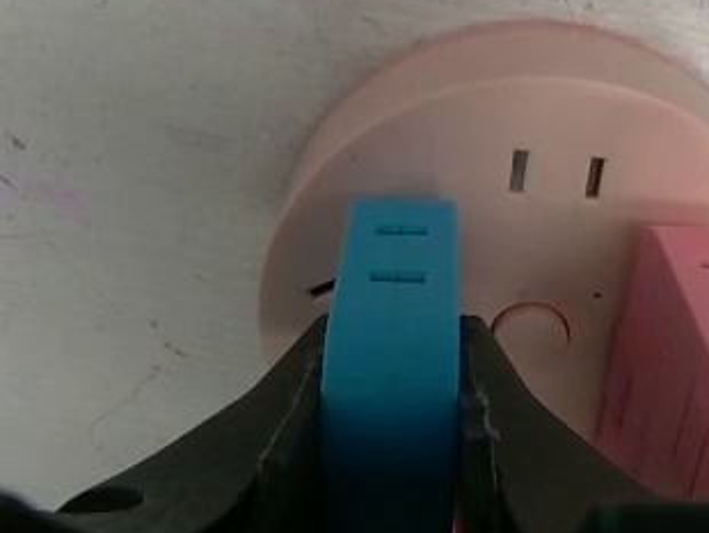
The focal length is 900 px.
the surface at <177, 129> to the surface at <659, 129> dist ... 94 mm.
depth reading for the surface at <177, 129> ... 181 mm.
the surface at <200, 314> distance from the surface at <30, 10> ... 72 mm.
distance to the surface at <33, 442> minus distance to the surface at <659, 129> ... 93 mm.
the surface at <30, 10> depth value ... 172 mm.
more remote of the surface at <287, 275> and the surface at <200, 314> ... The surface at <200, 314>.
